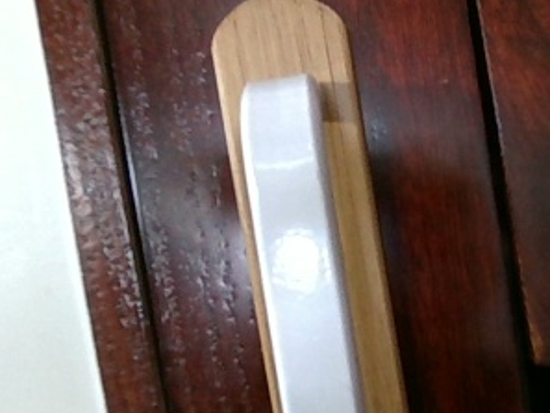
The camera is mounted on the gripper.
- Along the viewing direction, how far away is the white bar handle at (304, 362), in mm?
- I'd estimate 131 millimetres.
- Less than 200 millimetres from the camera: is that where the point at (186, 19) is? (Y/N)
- Y
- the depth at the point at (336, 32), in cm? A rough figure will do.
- Approximately 15 centimetres.
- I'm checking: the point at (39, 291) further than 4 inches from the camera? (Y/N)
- Y
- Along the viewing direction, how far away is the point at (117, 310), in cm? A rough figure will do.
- Maybe 16 centimetres.
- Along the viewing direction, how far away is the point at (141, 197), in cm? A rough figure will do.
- 16 centimetres.
